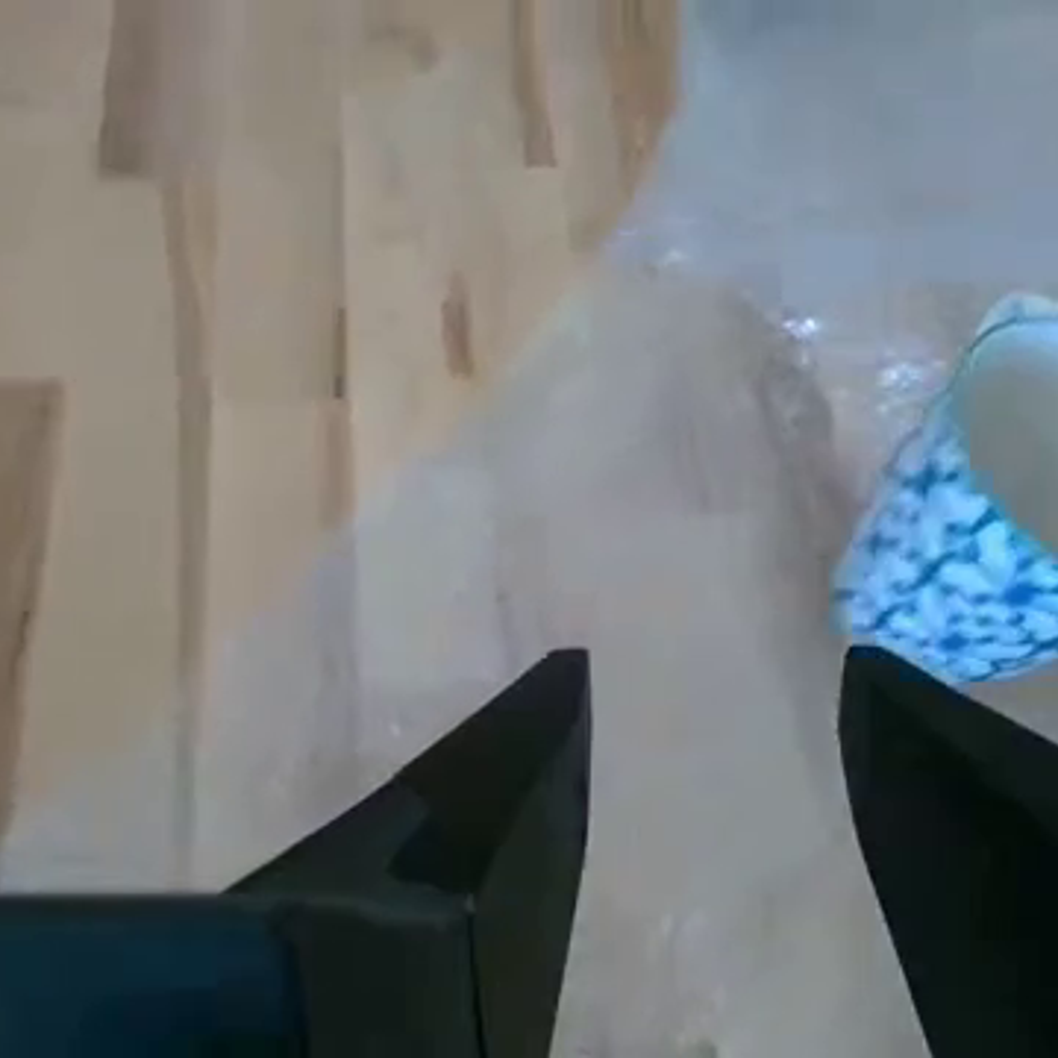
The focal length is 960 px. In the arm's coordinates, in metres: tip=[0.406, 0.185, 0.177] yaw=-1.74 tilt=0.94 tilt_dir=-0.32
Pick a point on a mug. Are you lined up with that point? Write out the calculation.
Mug: pixel (1038, 515)
Where the gripper would land, going straight down: (548, 947)
Gap right in the image: about 0.112 m
Gap up in the image: about 0.093 m
Image right, in the arm's axes = (cos(yaw), sin(yaw)) = (cos(-1.74), sin(-1.74)) = (-0.168, -0.986)
Image up, in the arm's axes = (-sin(yaw), cos(yaw)) = (0.986, -0.168)
Move = gap right * image right + gap up * image up = 0.112 * (-0.168, -0.986) + 0.093 * (0.986, -0.168) = (0.073, -0.126) m
Target = tip + move = (0.406, 0.185) + (0.073, -0.126) = (0.479, 0.059) m
Length of the move = sqrt(0.073^2 + (-0.126)^2) = 0.146 m
Lined up (within 0.02 m)? 0.146 >= 0.02, so no
